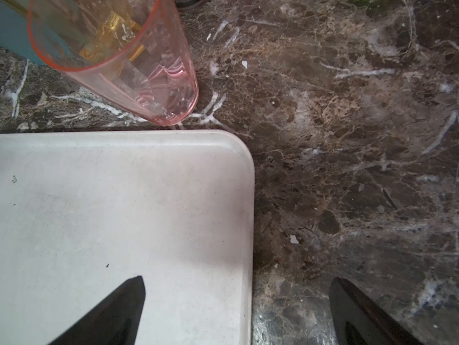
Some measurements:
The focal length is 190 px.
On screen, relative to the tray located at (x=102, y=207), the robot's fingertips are lower.
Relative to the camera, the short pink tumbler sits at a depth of 144 mm.
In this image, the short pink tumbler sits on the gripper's left.
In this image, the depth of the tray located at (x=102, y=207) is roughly 183 mm.
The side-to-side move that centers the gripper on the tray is 127 mm left.
